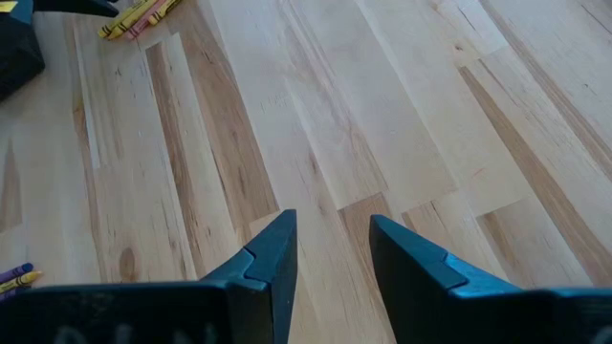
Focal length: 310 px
Robot, how far forward along the gripper's axis is the yellow crayon at [26, 278] from your fingertips (centimetres)? No need to be exact. Return JSON. -> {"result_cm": 15}
Can you confirm the yellow crayon at [26, 278] lies to the right of the end effector? Return JSON. -> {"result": false}
I'm the arm. In my wrist camera, how far is the yellow crayon at [26, 278] above or below where I'm pointing (centimetres)? No need to be exact. Return JSON. Count up as positive. -> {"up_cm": -15}
